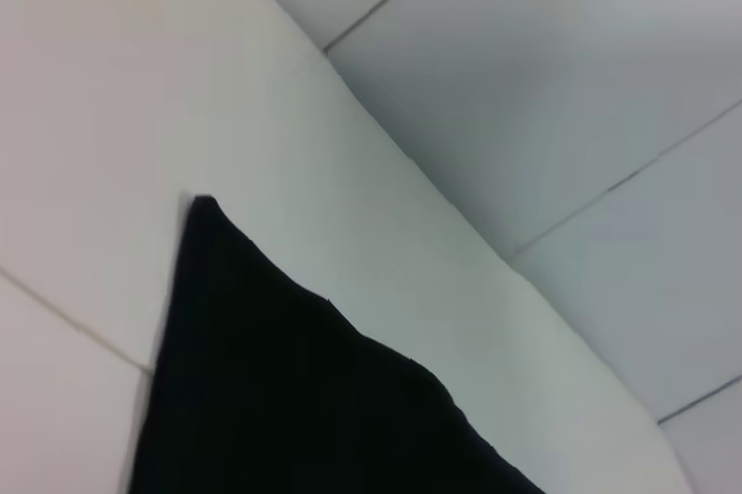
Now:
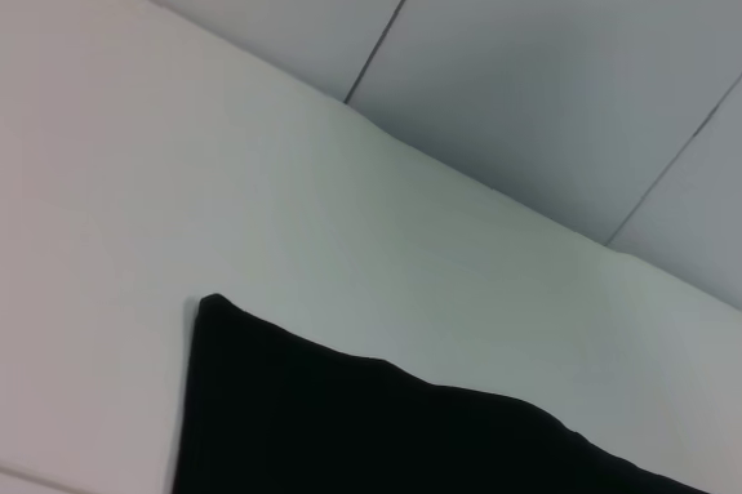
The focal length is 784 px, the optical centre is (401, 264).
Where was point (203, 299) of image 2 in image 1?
[197, 197]
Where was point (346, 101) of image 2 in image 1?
[325, 51]
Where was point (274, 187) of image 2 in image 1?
[259, 113]
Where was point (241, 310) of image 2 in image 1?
[227, 218]
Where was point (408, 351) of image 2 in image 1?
[346, 300]
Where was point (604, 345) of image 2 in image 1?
[491, 346]
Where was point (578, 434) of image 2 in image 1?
[461, 411]
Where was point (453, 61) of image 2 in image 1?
[434, 52]
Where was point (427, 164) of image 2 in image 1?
[381, 137]
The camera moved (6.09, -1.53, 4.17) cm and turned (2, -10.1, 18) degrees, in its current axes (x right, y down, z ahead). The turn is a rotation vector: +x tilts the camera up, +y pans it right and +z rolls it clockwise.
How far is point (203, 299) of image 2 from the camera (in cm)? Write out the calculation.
In image 1: (197, 197)
Lens distortion: small
With the camera's turn undone = (197, 197) rotated by (-2, 10.1, -18) degrees = (331, 269)
Parallax in x = 331 - 203 = 128 px
Pixels from centre = 331 - 401 = -70 px
Depth = (focal length * move right - pixels from centre * move ahead) / parallax = (784 * 6.09 - (-70) * 4.17) / 128 = (4774.56 - (-291.9)) / 128 = 5066.46 / 128 = 39.6 cm
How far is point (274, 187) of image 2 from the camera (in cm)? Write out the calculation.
In image 1: (259, 113)
Lens distortion: small
With the camera's turn undone = (259, 113) rotated by (-2, 10.1, -18) degrees = (363, 172)
Parallax in x = 363 - 274 = 89 px
Pixels from centre = 363 - 401 = -38 px
Depth = (focal length * move right - pixels from centre * move ahead) / parallax = (784 * 6.09 - (-38) * 4.17) / 89 = (4774.56 - (-158.46)) / 89 = 4933.02 / 89 = 55.4 cm
